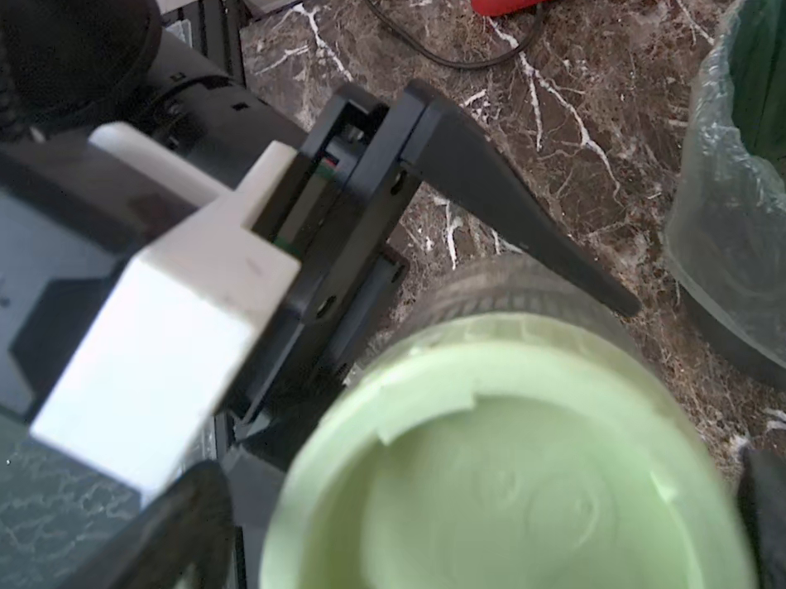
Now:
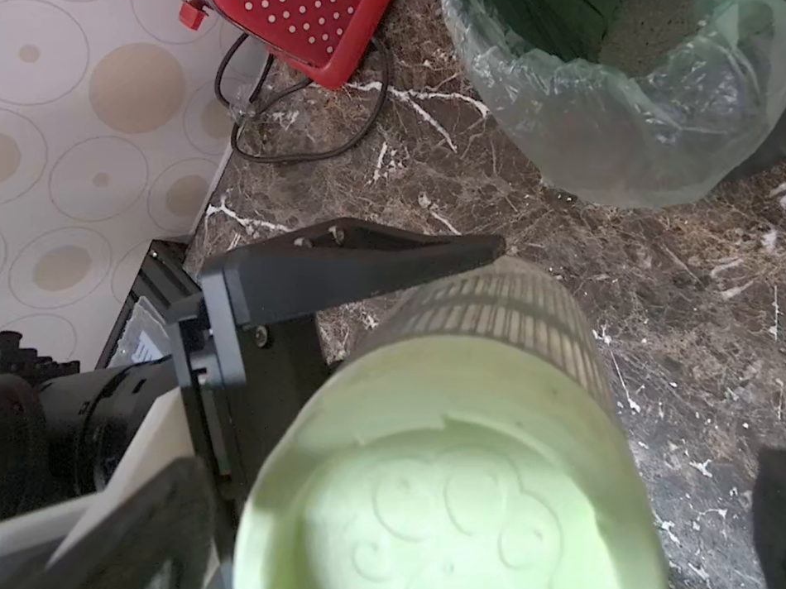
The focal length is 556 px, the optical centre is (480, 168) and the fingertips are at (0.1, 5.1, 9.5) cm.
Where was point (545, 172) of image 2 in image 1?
[668, 244]
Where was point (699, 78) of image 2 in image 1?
out of view
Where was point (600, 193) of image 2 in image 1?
[709, 303]
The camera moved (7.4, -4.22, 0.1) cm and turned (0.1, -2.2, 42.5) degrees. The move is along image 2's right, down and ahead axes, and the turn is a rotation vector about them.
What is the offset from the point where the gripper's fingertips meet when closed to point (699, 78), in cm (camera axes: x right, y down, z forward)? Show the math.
In image 1: out of view, so can't triangulate
Estimated depth ≈ 19.2 cm
Right of the camera ≈ 7.6 cm
Down from the camera ≈ -2.9 cm
From the fingertips = (right, down, depth) - fingertips = (7.6, -2.9, 19.2) - (0.1, 5.1, 9.5) = (7.5, -8.0, 9.7) cm
Would the fingertips close on that exact spot? no
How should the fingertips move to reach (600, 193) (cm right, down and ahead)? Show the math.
In image 1: (709, 303)
Lens distortion: small
Corrected for the turn = (709, 303) rotated by (-0.1, 2.2, -42.5) degrees = (765, 105)
Disparity in x = 765 - 600 = 165 px
Pixels from centre = 765 - 480 = 285 px
Depth = (focal length × move right - pixels from centre × move ahead) / disparity = (556 × 7.4 - 285 × 0.1) / 165 = (4114.4 - 28.5) / 165 = 4085.9 / 165 = 24.8 cm
Right of the camera = (x - centre x) × depth / focal length = (600 - 480) × 24.8 / 556 = 5.4 cm
Down from the camera = (y - centre y) × depth / focal length = (193 - 168) × 24.8 / 556 = 1.1 cm
From the fingertips = (right, down, depth) - fingertips = (5.4, 1.1, 24.8) - (0.1, 5.1, 9.5) = (5.3, -4.0, 15.3) cm
Would the fingertips close on that exact spot? no
